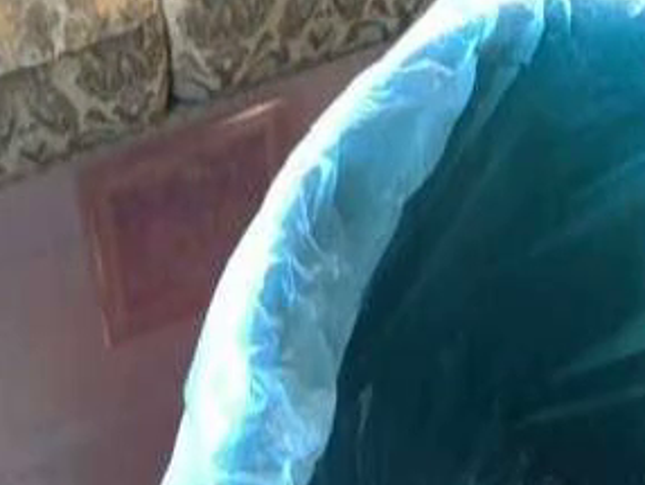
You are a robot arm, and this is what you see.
Has the spot at pixel (246, 71) got more than 60 centimetres of space between it and the camera?
yes
Pick the nearer of the spot at pixel (62, 431) and the spot at pixel (452, 98).
the spot at pixel (452, 98)
What's the range from the camera to the spot at pixel (55, 77)? Roughly is fine. Say it as you would aloud.
one hundred fifteen centimetres
The spot at pixel (192, 118) is it farther from camera than the spot at pixel (508, 50)?
yes
What's the straight distance from the spot at pixel (55, 77) over to the spot at pixel (452, 98)? Roughly is fine. Say it as you would aloud.
one hundred four centimetres
From the camera, how far is the spot at pixel (255, 127)? Roughly is fine. Say it as you would aloud.
eighty-nine centimetres
Quick check: how far is the spot at pixel (255, 127) from the spot at pixel (192, 118)? Roughly is fine. Say it as you would aloud.
eight centimetres
